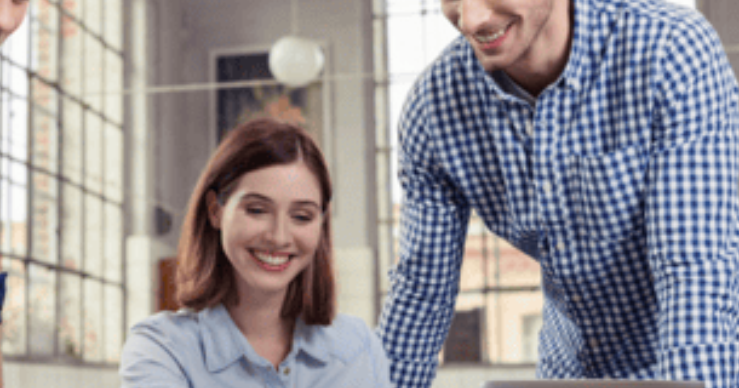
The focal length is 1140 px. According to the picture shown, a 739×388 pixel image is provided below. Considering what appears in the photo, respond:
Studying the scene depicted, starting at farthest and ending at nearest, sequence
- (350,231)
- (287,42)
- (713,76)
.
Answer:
(350,231), (287,42), (713,76)

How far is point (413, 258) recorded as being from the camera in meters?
1.67

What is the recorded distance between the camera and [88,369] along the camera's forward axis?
6.81 m

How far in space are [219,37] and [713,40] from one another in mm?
6977

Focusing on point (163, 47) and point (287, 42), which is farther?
point (163, 47)

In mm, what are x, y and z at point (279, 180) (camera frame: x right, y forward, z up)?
(-135, 1699, 20)

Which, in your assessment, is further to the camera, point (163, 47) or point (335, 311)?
point (163, 47)

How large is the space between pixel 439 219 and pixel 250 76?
6.63 metres

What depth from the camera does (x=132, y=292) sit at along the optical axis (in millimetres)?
7405

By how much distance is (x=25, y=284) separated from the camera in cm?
613

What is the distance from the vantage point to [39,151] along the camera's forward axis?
645 cm

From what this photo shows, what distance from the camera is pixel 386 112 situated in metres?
8.37

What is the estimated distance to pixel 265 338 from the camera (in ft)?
5.61

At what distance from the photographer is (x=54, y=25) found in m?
6.63

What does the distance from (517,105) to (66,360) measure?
216 inches

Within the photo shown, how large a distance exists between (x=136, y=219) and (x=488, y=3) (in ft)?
20.8

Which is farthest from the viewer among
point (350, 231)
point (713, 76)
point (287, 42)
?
point (350, 231)

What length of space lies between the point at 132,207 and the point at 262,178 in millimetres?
6032

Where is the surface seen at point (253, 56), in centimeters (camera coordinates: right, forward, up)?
(-85, 825, 100)

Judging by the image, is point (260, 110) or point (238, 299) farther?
point (260, 110)

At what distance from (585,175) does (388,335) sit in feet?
1.24

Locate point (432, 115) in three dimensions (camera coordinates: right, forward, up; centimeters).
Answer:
(9, 163, 11)

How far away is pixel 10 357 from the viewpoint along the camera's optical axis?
5.89 meters
